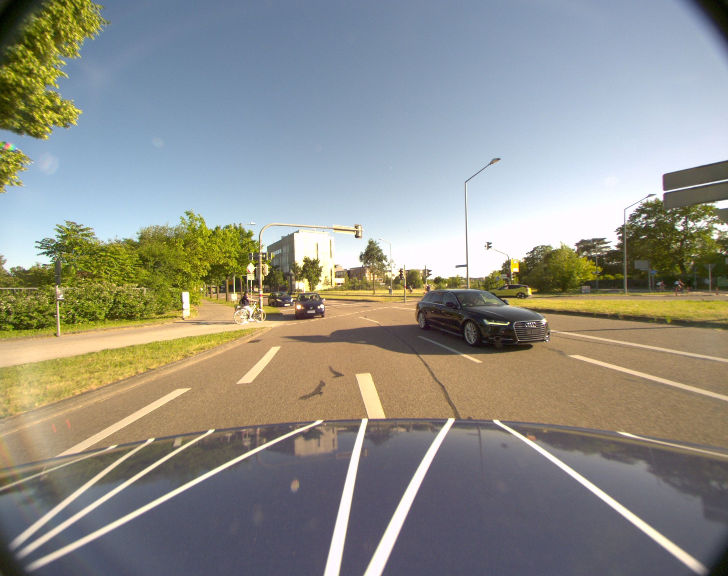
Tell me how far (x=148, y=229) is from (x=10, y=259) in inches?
2256

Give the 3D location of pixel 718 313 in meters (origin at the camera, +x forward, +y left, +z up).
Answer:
(9.34, -12.91, -0.83)

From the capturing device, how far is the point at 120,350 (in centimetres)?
775

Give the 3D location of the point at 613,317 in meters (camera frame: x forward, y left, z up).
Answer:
(9.86, -9.57, -1.01)

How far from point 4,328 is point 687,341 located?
23.9m

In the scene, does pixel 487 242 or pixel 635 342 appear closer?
pixel 635 342

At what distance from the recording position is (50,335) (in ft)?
33.3

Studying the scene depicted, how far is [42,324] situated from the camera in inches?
448

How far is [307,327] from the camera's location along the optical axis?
11815 mm

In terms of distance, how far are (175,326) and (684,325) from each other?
19.8 m

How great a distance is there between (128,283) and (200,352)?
542 inches

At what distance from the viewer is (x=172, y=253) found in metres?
19.1

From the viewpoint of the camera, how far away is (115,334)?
34.1ft

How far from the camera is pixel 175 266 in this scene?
18.9 m

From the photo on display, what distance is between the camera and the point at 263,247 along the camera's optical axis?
26929mm

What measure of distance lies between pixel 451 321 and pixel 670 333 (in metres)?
6.26

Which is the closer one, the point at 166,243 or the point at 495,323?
the point at 495,323

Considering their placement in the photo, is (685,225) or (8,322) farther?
(685,225)

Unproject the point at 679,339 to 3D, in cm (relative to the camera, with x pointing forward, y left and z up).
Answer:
(677, -831, -128)

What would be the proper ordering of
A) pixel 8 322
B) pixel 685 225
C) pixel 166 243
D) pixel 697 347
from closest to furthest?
pixel 697 347 < pixel 8 322 < pixel 166 243 < pixel 685 225

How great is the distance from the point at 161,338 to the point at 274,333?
398 centimetres

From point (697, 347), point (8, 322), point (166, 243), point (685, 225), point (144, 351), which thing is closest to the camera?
point (697, 347)

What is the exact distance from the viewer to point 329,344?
8.03m
